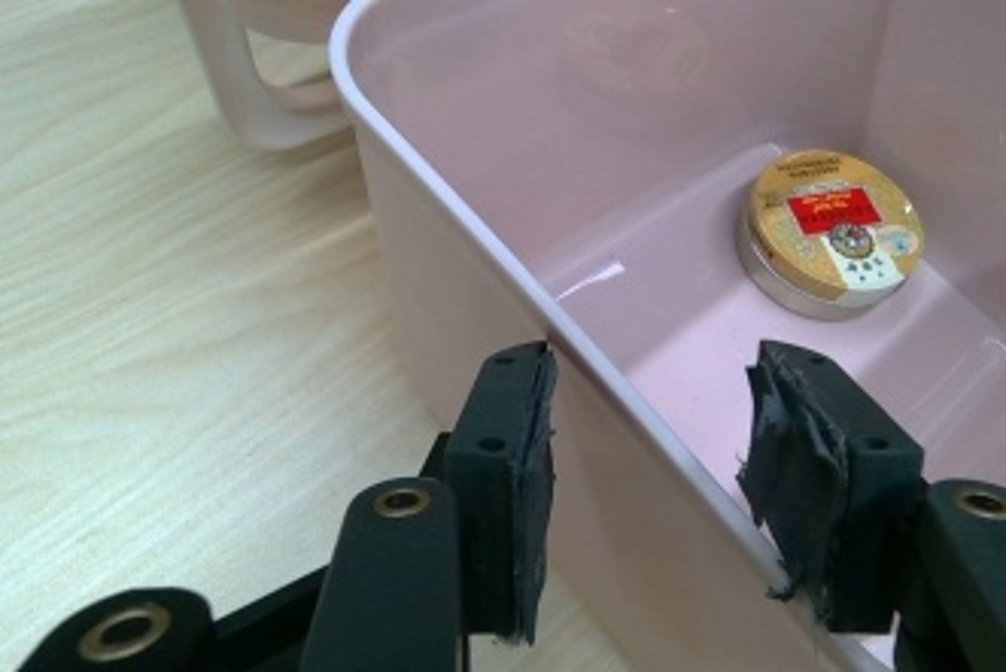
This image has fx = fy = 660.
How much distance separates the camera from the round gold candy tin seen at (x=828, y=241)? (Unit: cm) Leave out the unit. 25.0
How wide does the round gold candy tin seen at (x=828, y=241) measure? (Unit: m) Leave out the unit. 0.066
